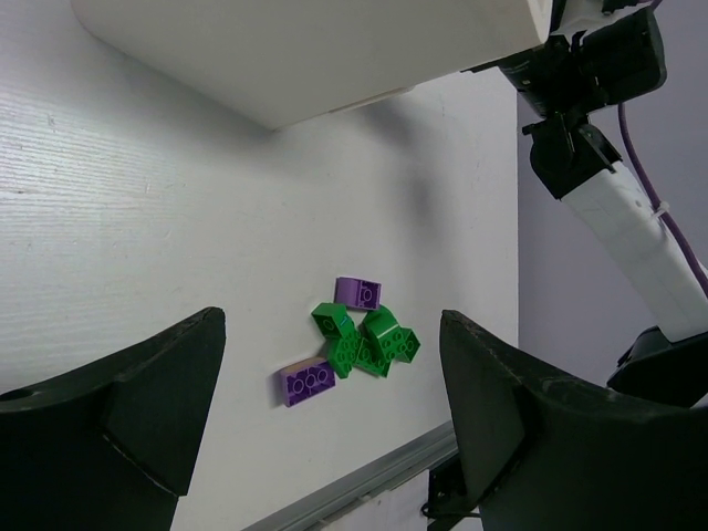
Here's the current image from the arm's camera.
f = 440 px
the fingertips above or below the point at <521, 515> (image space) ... Above.
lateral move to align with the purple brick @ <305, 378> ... Left: 34 mm.
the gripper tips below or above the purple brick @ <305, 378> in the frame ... Above.
